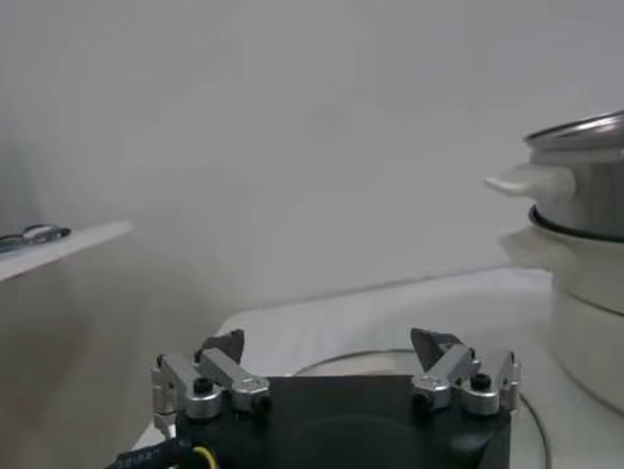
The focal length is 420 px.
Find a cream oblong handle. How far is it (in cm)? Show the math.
Position in the image: (545, 182)
Edge pixels: (487, 177), (576, 187)
Size in pixels = sqrt((576 - 487)^2 + (187 - 177)^2) = 90 px
Physical size ≈ 7.2 cm
Distance = focal length * physical size / size in pixels = 420 * 7.2 / 90 = 33.6 cm
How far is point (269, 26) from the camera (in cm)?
65.6
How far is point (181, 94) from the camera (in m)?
0.700
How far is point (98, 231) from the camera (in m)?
0.619
